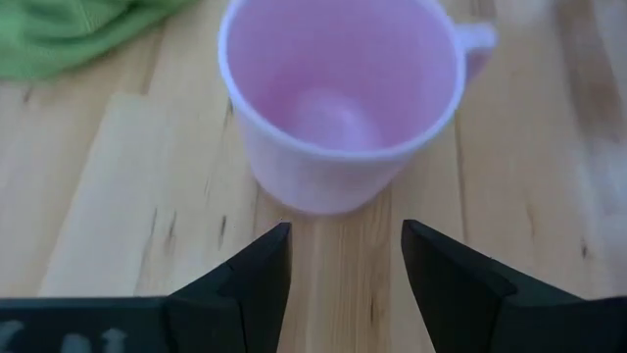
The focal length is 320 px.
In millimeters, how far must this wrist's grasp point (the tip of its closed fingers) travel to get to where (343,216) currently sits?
72

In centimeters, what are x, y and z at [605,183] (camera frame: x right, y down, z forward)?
(19.1, 0.3, 20.8)

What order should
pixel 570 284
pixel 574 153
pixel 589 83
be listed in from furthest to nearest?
pixel 589 83 > pixel 574 153 > pixel 570 284

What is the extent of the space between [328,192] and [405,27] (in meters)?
0.075

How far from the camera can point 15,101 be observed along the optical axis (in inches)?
7.26

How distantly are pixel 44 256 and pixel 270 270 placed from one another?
15.2 cm

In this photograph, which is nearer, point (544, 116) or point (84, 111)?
point (84, 111)

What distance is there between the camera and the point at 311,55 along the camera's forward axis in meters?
0.161

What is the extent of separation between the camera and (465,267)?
0.230 ft

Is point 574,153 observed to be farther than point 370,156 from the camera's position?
Yes

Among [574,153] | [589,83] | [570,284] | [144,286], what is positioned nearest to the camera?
[144,286]

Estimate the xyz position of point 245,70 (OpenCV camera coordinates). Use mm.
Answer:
(-29, -45, 130)

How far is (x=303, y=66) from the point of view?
167mm

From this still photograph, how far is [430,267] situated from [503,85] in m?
0.199

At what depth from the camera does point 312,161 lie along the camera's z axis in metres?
0.099

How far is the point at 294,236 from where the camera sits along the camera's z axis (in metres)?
0.175

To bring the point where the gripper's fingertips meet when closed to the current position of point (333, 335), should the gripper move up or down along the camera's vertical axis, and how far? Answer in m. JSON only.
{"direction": "down", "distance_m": 0.060}

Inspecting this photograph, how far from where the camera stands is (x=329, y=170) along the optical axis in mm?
104

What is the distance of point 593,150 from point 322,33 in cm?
20.5

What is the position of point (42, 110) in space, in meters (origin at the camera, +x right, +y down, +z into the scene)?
(-0.161, -0.041, 0.184)

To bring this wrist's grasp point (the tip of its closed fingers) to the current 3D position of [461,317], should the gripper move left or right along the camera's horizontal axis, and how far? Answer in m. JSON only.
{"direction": "right", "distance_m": 0.022}

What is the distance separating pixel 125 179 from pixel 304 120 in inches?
4.18

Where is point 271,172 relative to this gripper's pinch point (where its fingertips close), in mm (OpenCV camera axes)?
(-29, -22, 23)

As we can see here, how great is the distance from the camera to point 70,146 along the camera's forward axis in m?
0.179

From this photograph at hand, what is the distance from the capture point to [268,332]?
76mm
